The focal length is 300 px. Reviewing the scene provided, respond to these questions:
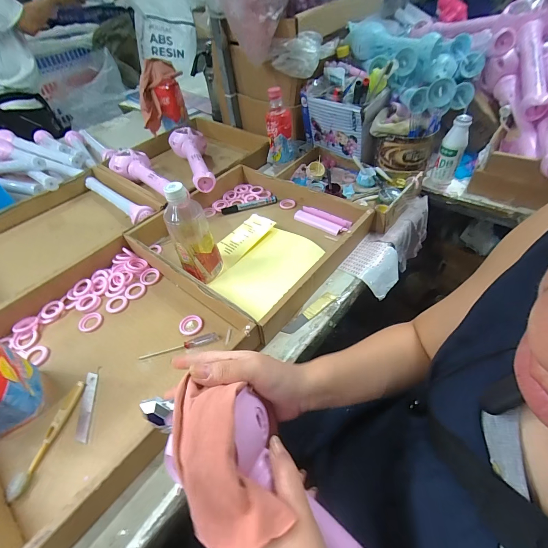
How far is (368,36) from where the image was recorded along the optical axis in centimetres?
71.2

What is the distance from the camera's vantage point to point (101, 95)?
1.514 meters

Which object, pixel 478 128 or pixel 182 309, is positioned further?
pixel 478 128

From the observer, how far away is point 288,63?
676mm

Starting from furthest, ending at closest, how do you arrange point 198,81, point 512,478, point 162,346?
point 198,81, point 162,346, point 512,478

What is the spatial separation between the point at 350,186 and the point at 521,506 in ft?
2.155

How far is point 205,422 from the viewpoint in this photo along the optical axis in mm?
234

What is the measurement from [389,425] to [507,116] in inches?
29.83

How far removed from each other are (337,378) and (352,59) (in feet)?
2.603

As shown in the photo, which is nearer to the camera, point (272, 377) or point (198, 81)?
point (272, 377)

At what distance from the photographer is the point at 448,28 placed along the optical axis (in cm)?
114.1

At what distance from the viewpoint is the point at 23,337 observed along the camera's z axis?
49.9 cm

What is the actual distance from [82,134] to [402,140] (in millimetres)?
1021

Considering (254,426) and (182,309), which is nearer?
(254,426)

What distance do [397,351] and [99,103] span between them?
1.857 m

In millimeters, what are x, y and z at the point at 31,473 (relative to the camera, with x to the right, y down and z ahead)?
(-293, 241, 359)

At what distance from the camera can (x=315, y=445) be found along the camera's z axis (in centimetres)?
43.7

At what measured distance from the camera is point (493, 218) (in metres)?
0.661

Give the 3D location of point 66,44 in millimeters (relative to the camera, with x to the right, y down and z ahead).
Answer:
(-1161, -1282, 1660)

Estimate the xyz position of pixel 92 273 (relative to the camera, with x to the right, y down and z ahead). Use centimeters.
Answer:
(-35.0, -0.2, 57.4)

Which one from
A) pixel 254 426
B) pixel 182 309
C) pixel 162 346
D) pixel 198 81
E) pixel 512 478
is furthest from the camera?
pixel 198 81

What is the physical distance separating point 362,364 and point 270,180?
1.712 feet

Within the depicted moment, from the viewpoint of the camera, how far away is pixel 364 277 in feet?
1.803
